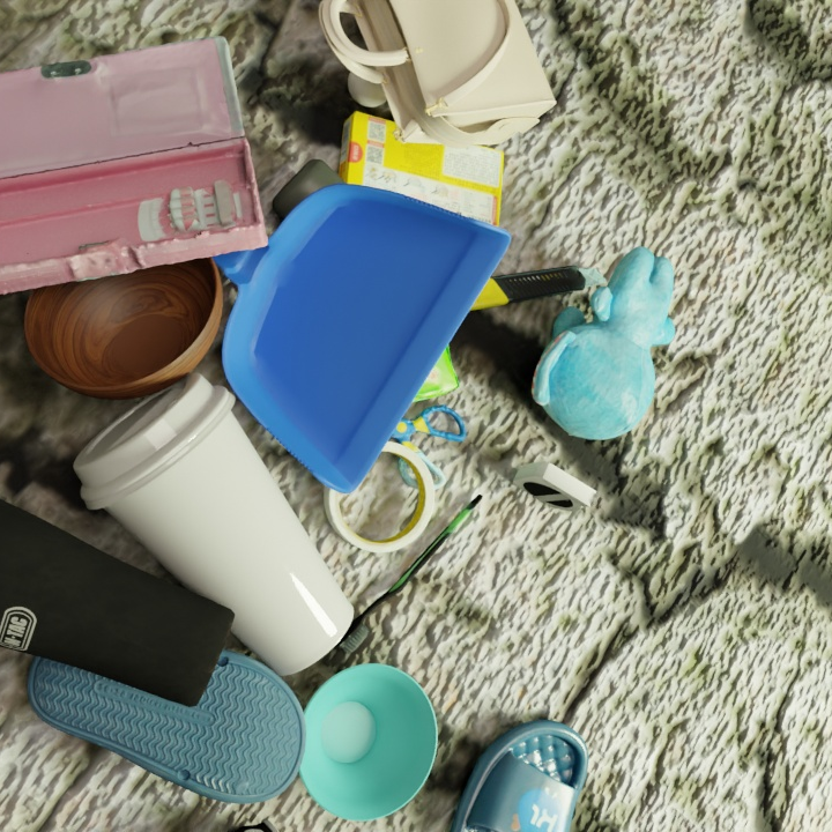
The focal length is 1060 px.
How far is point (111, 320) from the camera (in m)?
0.765
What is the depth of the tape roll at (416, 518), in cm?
89.8
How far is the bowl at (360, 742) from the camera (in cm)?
86.2
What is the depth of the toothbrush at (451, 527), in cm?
91.5
